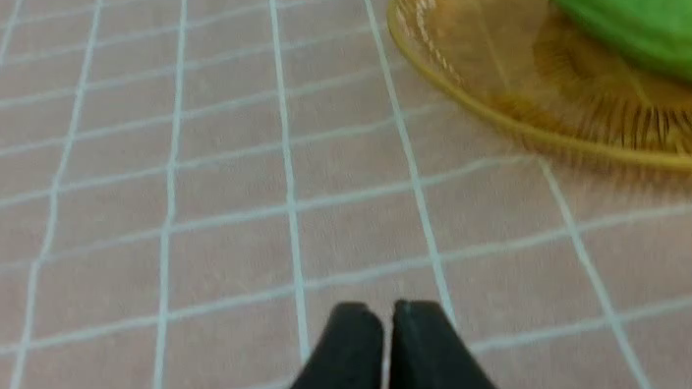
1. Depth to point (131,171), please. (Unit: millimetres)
370 mm
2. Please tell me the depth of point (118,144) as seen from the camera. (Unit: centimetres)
38.6 cm
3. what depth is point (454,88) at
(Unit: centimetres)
31.8 cm
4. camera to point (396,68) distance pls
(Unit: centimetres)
38.9 cm
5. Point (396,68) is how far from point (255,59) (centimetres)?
7.1 cm
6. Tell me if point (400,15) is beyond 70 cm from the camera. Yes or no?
No
